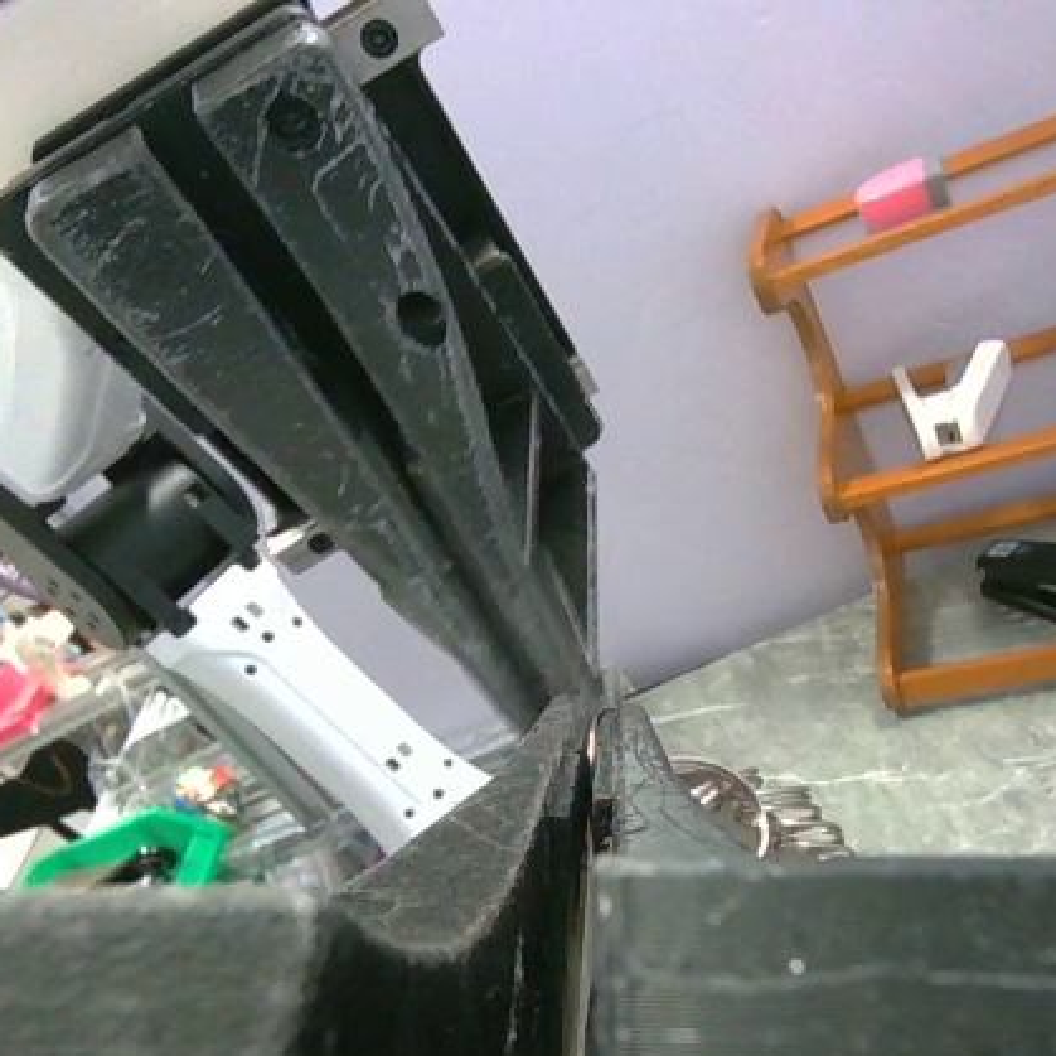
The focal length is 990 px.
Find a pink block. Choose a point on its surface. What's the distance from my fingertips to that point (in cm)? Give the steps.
Where the fingertips would meet: at (618, 710), depth ≈ 14.9 cm
Pink block: at (898, 182), depth ≈ 57.9 cm
Forward = object depth - fingertip depth = 57.9 - 14.9 = 43.0 cm
Right of the fingertips ≈ 15.6 cm
Down from the fingertips ≈ -26.1 cm
Straight-line distance = sqrt(forward^2 + right^2 + down^2) = sqrt(43.0^2 + 15.6^2 + (-26.1)^2) = 52.7 cm
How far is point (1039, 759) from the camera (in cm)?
60.6
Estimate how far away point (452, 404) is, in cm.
16.0
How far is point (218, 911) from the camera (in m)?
0.033
